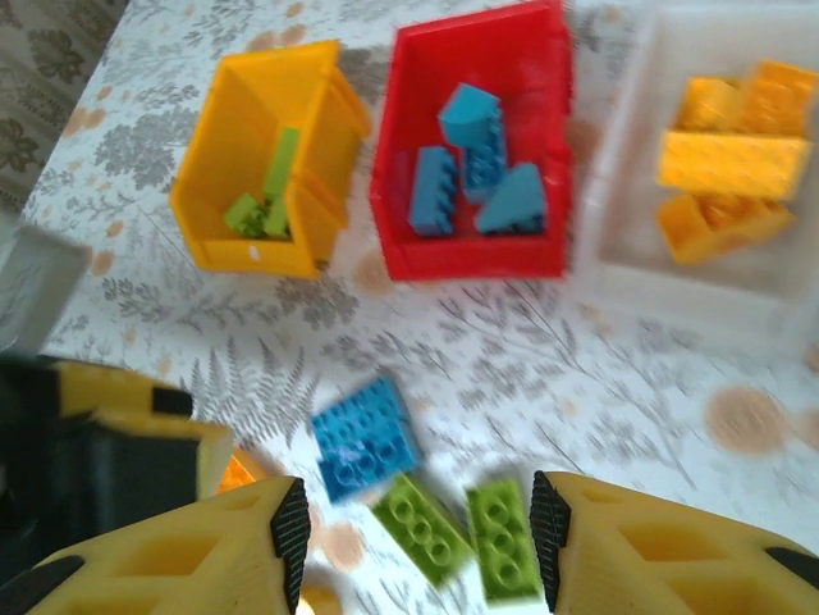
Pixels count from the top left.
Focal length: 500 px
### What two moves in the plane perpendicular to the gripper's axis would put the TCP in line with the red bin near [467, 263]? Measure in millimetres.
right: 36 mm, down: 40 mm

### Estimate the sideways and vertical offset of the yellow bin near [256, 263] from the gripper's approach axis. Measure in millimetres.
left: 123 mm, down: 64 mm

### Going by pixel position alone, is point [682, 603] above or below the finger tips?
below

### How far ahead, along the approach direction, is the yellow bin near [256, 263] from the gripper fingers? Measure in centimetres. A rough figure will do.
31 cm

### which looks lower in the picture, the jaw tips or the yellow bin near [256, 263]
the jaw tips

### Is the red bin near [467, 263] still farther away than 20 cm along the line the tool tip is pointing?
yep

